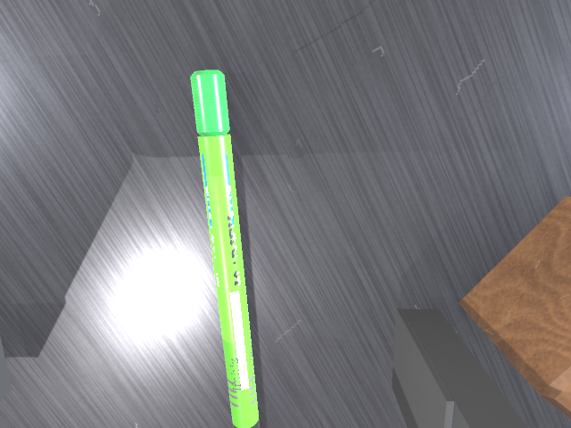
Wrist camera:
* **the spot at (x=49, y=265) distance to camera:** 11.0 cm
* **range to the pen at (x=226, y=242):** 10.0 cm
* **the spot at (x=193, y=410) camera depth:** 12.2 cm
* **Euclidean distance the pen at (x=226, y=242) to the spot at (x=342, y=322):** 4.2 cm
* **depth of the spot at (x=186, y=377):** 11.9 cm
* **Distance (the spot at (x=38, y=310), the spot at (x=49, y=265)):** 1.5 cm
